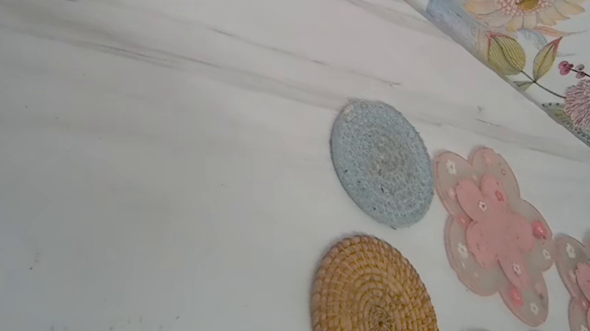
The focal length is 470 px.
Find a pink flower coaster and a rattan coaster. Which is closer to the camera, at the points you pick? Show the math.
Pink flower coaster: pixel (499, 236), depth ≈ 43.1 cm
Rattan coaster: pixel (373, 315), depth ≈ 31.9 cm
Depths: 31.9 < 43.1
Answer: rattan coaster
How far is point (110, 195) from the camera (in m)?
0.271
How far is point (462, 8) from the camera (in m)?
0.590
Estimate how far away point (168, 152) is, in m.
0.303
